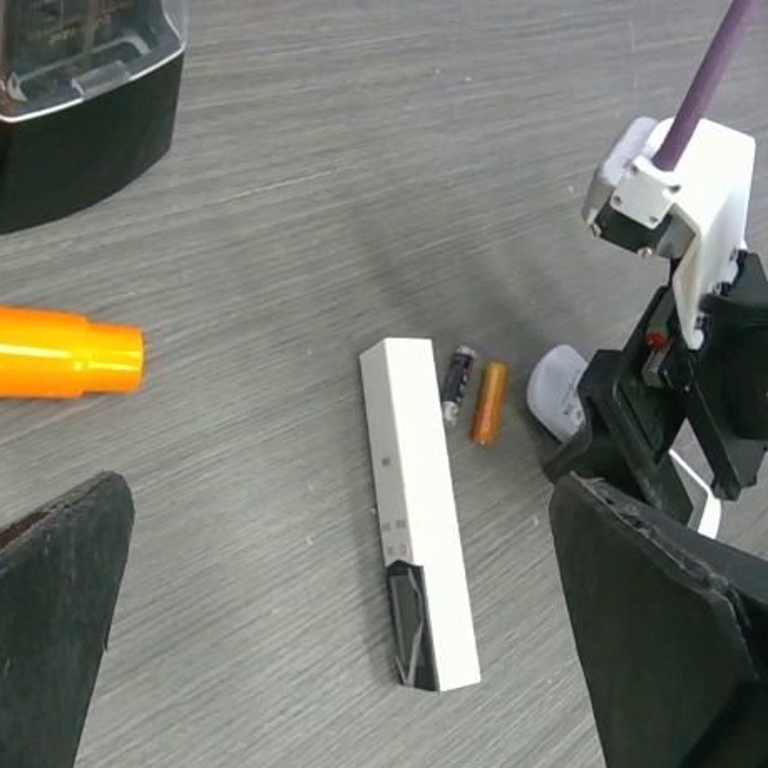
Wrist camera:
Grasp planning: width of the long white remote at (419,511) (cm)?
3

What's the span of the long white remote at (419,511) along its longest direction (cm)?
15

